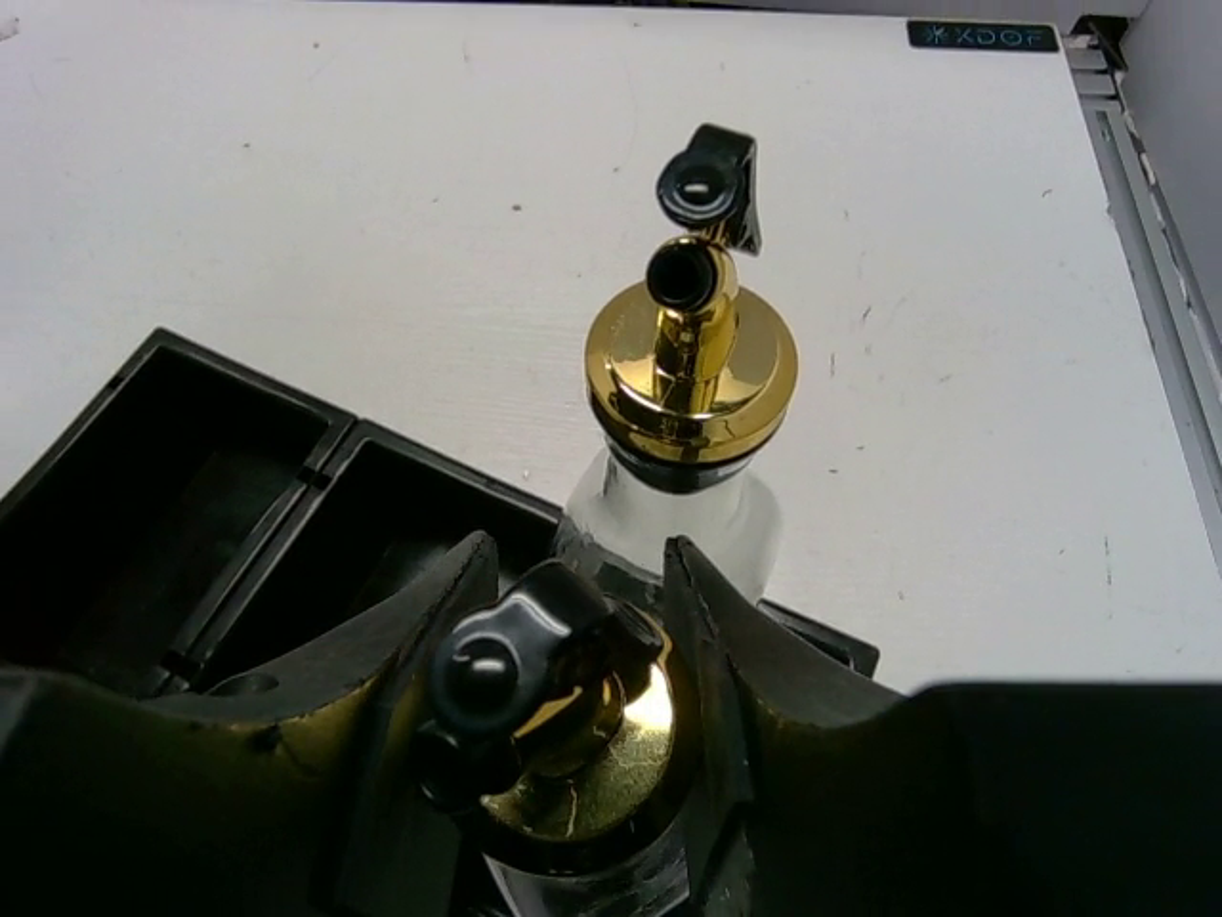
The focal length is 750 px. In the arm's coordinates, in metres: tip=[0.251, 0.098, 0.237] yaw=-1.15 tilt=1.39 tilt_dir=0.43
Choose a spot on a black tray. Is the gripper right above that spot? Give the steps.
Black tray: at (210, 478)
Spot straight below the gripper: (585, 578)
Offset right in the picture ≈ -0.227 m
Offset up in the picture ≈ 0.132 m
Picture right, in the arm's axes = (cos(yaw), sin(yaw)) = (cos(-1.15), sin(-1.15)) = (0.408, -0.913)
Picture up, in the arm's axes = (-sin(yaw), cos(yaw)) = (0.913, 0.408)
Move = offset right × picture right + offset up × picture up = -0.227 × (0.408, -0.913) + 0.132 × (0.913, 0.408) = (0.028, 0.261) m
Target = tip + move = (0.251, 0.098) + (0.028, 0.261) = (0.279, 0.359) m
Length of the move = √(0.028² + 0.261²) = 0.262 m
Lined up (within 0.02 m)? 0.262 ≥ 0.02, so no
